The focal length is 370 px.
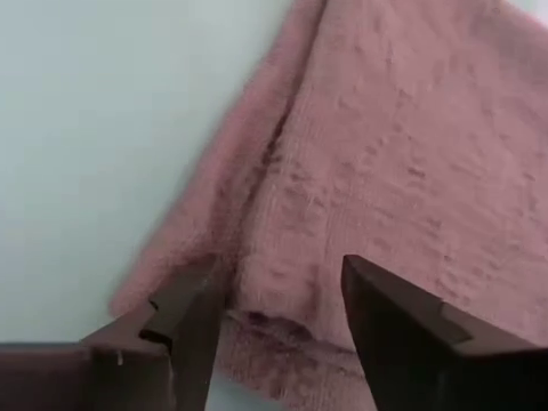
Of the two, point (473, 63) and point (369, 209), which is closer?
point (369, 209)

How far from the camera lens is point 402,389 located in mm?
74

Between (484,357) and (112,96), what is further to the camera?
(112,96)

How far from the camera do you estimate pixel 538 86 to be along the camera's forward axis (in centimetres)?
20.7

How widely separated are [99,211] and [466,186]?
15.2 cm

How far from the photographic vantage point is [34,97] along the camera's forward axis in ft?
0.40

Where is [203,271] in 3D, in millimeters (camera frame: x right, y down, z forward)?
(-17, 16, 87)

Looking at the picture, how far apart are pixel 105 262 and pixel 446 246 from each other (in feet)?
0.42

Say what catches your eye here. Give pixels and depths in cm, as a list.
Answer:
- towel (414, 171): 15.9 cm

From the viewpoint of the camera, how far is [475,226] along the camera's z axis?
0.530 feet

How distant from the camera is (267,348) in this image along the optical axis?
0.11 m

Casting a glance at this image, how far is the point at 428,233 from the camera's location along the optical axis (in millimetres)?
151

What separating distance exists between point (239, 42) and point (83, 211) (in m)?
0.11

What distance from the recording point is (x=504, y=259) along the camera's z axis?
0.529ft

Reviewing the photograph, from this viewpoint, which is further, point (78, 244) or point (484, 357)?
point (78, 244)

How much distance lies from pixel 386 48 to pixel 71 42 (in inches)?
5.47

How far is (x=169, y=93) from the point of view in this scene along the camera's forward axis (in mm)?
145

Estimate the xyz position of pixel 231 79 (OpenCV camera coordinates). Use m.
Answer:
(-0.019, -0.055, 0.159)
